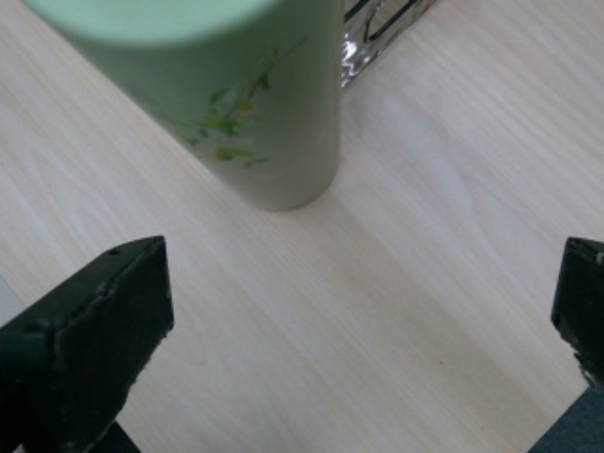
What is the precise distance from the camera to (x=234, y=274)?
0.26 m

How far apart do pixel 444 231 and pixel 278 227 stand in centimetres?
10.4

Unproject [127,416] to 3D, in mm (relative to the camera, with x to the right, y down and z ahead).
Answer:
(-105, 114, 252)

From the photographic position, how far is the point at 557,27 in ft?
0.86

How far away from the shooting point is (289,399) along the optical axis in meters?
0.24

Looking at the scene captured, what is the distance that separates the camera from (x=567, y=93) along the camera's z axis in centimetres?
25.6

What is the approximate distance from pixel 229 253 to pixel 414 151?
134mm

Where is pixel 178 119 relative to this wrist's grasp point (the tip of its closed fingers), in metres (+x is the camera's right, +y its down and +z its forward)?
(-0.051, -0.037, 0.008)

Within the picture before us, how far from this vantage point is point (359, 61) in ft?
0.84

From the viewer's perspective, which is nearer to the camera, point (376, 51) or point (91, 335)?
point (91, 335)

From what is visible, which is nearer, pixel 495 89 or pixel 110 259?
pixel 110 259

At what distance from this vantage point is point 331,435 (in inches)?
9.47

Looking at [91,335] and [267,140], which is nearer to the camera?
[91,335]

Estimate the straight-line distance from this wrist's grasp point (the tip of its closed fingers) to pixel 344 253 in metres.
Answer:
0.14

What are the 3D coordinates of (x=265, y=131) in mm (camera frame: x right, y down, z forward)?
(-12, -31, 132)

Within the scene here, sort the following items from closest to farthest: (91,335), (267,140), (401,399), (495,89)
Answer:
(91,335)
(267,140)
(401,399)
(495,89)

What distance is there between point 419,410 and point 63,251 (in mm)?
242

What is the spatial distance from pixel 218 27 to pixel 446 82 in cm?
22.0

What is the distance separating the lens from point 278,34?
0.09 m

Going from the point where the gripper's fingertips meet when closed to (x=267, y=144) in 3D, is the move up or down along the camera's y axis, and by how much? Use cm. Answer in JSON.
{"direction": "up", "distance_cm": 3.5}

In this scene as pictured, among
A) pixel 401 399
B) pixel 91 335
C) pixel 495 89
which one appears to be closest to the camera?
pixel 91 335

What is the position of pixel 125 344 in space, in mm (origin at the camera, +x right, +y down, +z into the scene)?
(-32, 21, 76)

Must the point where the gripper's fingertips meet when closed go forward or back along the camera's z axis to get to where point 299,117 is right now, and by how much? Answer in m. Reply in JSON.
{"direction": "forward", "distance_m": 0.025}

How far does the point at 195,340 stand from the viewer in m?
0.26

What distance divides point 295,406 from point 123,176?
0.595ft

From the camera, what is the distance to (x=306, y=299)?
25.3cm

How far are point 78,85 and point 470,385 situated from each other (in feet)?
1.04
